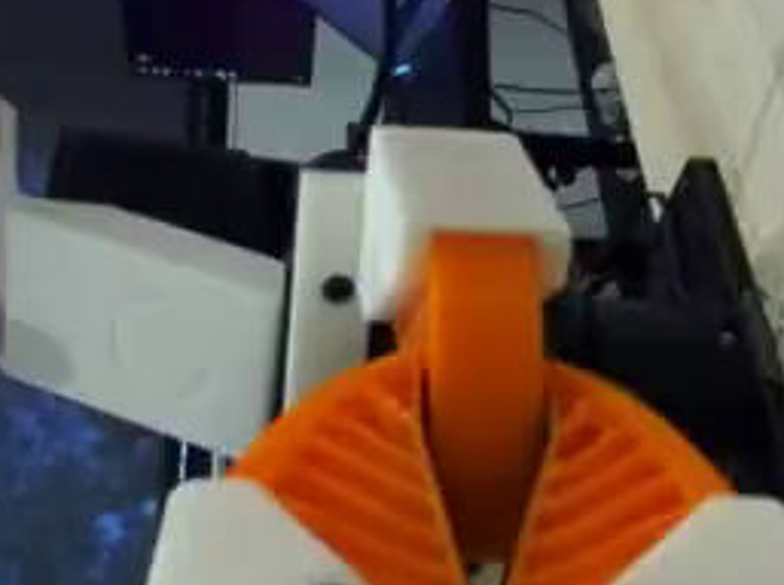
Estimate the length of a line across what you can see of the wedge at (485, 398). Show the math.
Physical size ~ 2.0 cm
Opposite edges: (424, 404), (551, 392)
Size in pixels = sqrt((551 - 424)**2 + (404 - 392)**2) = 128 px
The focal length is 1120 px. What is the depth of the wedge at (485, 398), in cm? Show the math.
Depth = focal length * physical size / size in pixels = 1120 * 2.0 / 128 = 17.5 cm
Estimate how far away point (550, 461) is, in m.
0.170
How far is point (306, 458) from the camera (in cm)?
16.8
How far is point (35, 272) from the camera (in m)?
0.309
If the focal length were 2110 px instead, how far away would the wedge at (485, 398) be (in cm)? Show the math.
Depth = focal length * physical size / size in pixels = 2110 * 2.0 / 128 = 33.0 cm
